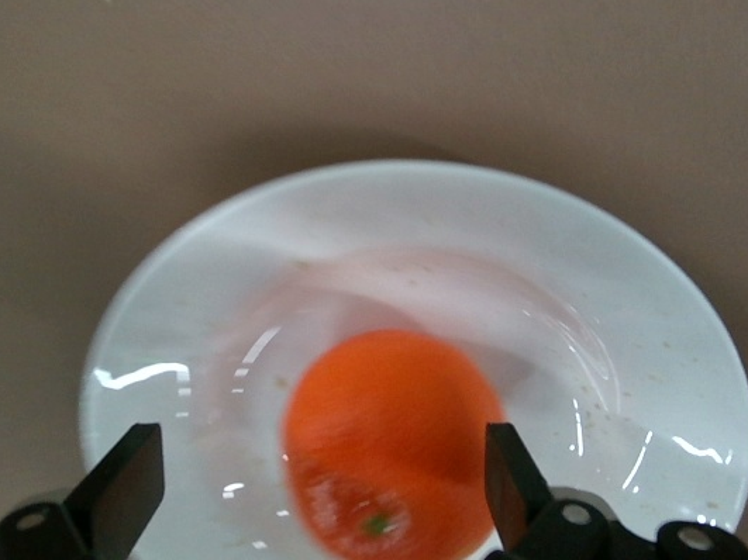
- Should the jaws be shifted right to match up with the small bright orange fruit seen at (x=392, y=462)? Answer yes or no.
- Yes.
